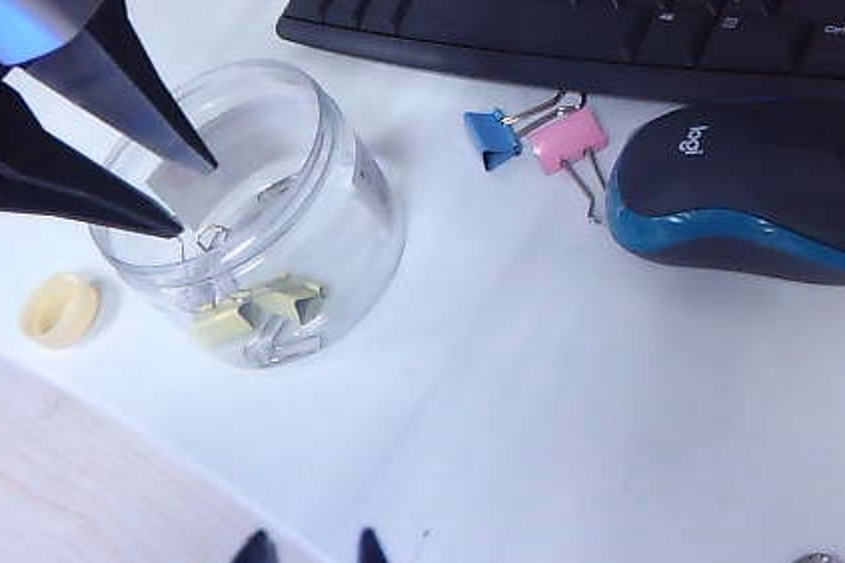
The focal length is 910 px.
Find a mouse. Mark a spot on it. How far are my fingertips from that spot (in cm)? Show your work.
Where the fingertips would meet: at (320, 542), depth: about 9.6 cm
Mouse: at (804, 190), depth: about 26.3 cm
Forward = object depth - fingertip depth = 26.3 - 9.6 = 16.7 cm
Right of the fingertips: about 12.4 cm
Down from the fingertips: about -3.7 cm
Distance = sqrt(forward^2 + right^2 + down^2) = sqrt(16.7^2 + 12.4^2 + (-3.7)^2) = 21.1 cm
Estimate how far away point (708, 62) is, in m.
0.321
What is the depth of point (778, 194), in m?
0.264
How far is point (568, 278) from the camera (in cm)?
31.5
